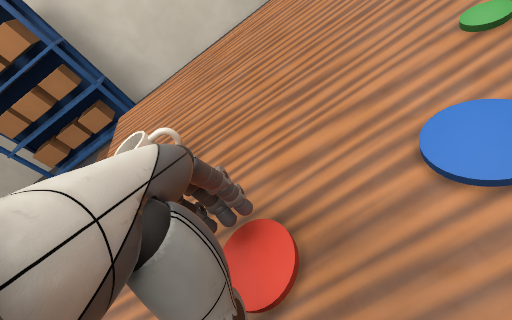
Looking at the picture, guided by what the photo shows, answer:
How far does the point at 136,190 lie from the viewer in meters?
0.078

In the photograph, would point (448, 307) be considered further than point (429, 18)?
No

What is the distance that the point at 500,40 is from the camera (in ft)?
0.722

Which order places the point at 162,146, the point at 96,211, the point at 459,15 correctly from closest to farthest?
the point at 96,211, the point at 162,146, the point at 459,15

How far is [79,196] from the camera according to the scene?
63 millimetres

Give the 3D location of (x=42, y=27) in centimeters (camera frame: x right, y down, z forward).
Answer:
(-242.9, -150.7, 276.9)

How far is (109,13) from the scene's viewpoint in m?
3.246

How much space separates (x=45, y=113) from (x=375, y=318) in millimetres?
4361

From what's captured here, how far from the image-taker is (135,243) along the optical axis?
0.227 feet

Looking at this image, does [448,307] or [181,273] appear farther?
[448,307]

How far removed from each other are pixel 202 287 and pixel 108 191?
0.144ft

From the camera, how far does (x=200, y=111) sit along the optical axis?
0.464 meters

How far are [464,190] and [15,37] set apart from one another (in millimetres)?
3836

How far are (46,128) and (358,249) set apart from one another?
444.3cm

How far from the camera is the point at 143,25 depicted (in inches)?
135.02

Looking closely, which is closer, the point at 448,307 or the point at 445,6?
the point at 448,307

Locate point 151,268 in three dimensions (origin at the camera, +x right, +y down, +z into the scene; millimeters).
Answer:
(-32, 34, 75)

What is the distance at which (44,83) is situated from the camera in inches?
114.82

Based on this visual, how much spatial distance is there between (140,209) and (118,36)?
13.846ft

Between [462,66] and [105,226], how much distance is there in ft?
0.978

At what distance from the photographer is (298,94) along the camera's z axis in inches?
13.04

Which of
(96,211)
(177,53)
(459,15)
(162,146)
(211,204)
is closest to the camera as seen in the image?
(96,211)

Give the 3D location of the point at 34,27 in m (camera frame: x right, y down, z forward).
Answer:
(-2.318, -1.386, 2.546)
